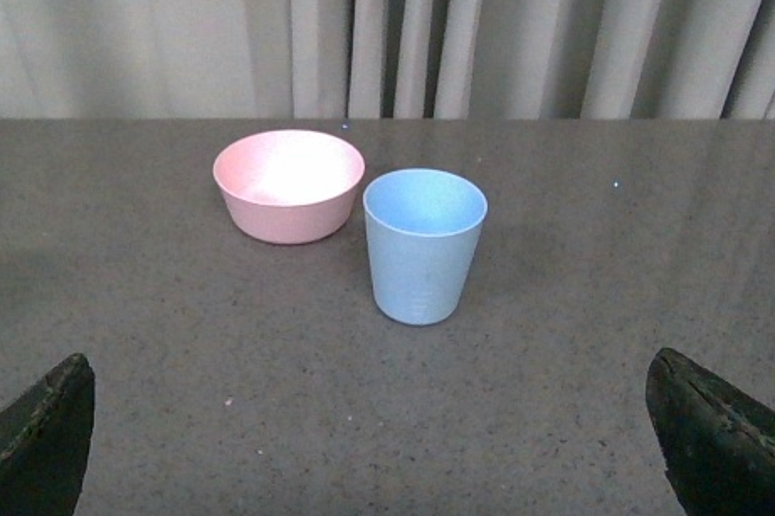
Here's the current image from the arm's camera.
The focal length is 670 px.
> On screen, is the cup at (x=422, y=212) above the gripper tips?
yes
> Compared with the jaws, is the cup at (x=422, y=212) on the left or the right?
right
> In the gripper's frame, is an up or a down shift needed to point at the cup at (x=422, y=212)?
down
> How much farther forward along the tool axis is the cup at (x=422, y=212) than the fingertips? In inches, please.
12.8
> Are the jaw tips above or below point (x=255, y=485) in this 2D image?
above
